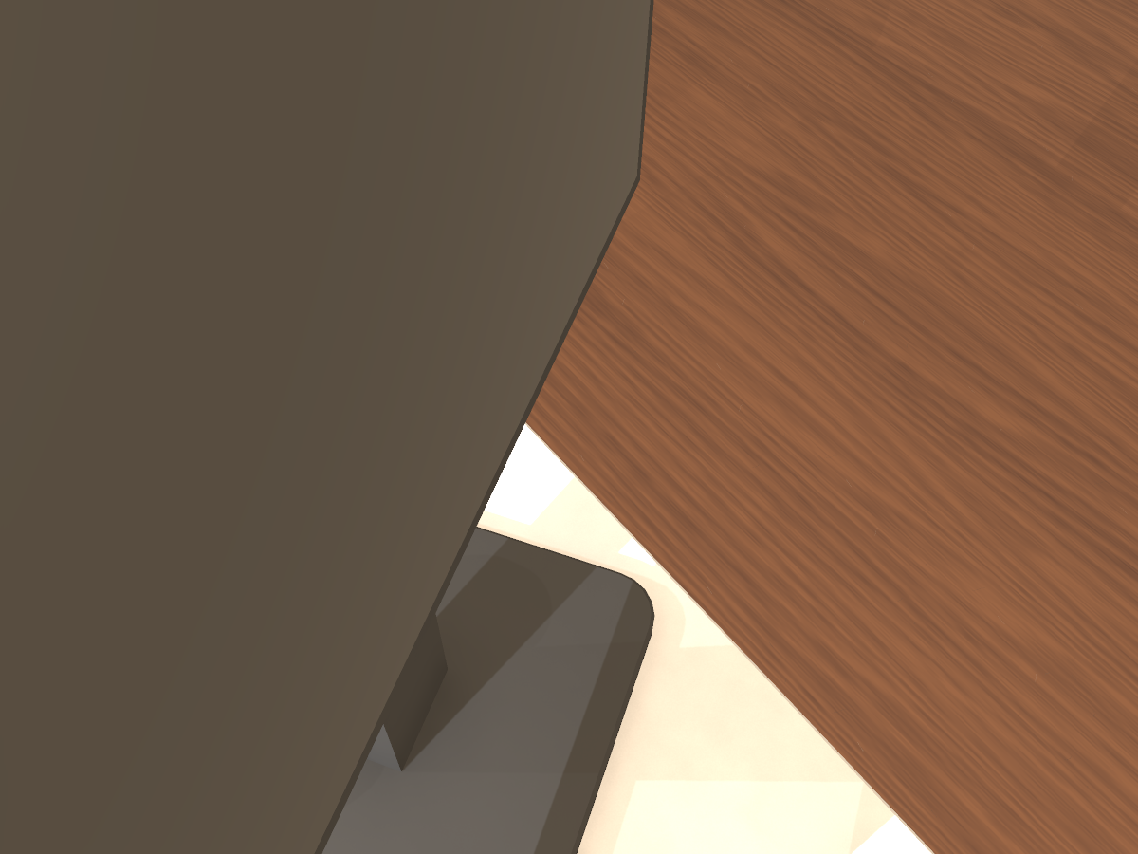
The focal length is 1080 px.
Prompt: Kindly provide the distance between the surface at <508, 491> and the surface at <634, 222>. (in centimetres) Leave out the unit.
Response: 116.0

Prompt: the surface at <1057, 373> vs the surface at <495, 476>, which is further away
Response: surface at <1057, 373>

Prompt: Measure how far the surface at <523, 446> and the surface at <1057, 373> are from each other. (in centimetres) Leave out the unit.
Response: 116.2

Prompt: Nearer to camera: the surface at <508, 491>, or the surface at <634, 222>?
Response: surface at <508, 491>

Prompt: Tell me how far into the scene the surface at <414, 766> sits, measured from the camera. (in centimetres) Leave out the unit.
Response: 51.5

